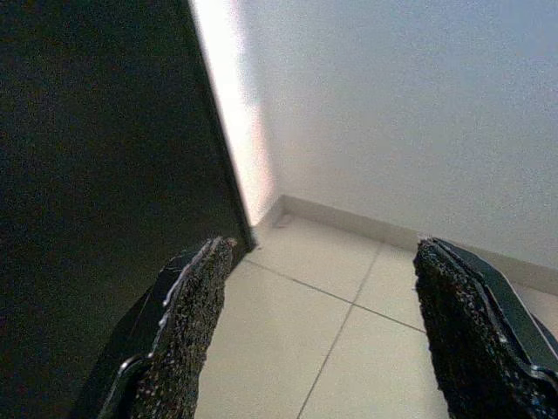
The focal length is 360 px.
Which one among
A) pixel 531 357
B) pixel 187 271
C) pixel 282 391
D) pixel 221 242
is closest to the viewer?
pixel 531 357

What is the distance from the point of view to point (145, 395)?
0.06 m

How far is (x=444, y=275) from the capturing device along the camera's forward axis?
89 millimetres

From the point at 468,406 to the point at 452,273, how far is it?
0.094 feet

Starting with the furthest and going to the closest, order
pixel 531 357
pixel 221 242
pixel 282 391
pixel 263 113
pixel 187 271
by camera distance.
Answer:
1. pixel 263 113
2. pixel 282 391
3. pixel 221 242
4. pixel 187 271
5. pixel 531 357

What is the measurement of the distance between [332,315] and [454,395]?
92.4cm

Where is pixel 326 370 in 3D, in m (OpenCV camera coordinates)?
(0.109, 0.397, 0.865)

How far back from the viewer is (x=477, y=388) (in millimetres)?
71

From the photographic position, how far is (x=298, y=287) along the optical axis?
104.3 centimetres

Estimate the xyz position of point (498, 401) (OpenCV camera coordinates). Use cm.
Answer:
(4.1, 3.6, 6.6)

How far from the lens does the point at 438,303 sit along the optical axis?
9.1 cm

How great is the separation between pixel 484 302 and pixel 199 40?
82.9 cm

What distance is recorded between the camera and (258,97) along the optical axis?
1002mm

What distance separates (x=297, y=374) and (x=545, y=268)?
0.67 m

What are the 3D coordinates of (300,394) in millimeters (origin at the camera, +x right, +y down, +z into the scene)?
(43, 442, 835)

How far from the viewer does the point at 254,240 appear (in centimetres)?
115.3

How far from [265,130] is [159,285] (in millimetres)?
1020

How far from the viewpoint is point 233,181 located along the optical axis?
982 millimetres

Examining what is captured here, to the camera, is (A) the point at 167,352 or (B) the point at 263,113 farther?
(B) the point at 263,113

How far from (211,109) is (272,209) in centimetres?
45.6

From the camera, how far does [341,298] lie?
99.9 cm

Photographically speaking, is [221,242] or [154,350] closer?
[154,350]
